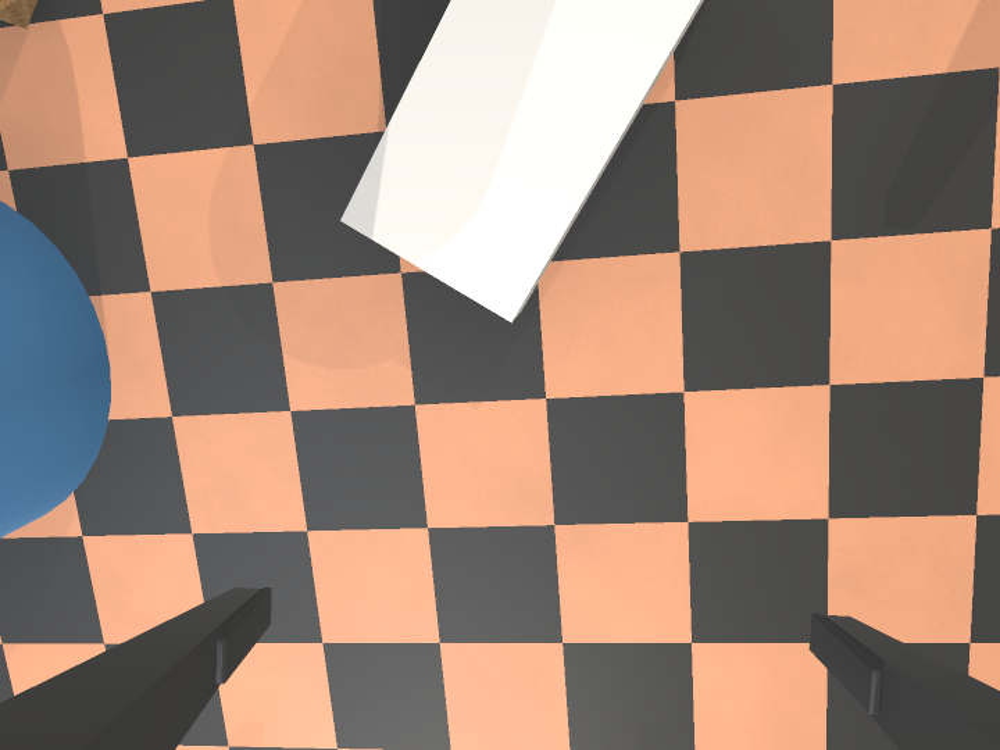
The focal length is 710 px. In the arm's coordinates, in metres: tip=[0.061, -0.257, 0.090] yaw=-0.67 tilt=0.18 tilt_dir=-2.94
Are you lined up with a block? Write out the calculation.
Block: pixel (510, 135)
Where the gripper would land: (555, 504)
Gap right in the picture ~ -0.015 m
Gap up in the picture ~ 0.096 m
Picture right, in the arm's axes = (cos(yaw), sin(yaw)) = (cos(-0.67), sin(-0.67)) = (0.784, -0.621)
Picture up, in the arm's axes = (-sin(yaw), cos(yaw)) = (0.621, 0.784)
Move = gap right * picture right + gap up * picture up = -0.015 * (0.784, -0.621) + 0.096 * (0.621, 0.784) = (0.048, 0.085) m
New position = tip + move = (0.061, -0.257) + (0.048, 0.085) = (0.109, -0.172) m
Length of the move = sqrt(0.048**2 + 0.085**2) = 0.098 m
Lined up (within 0.02 m)? 0.098 >= 0.02, so no
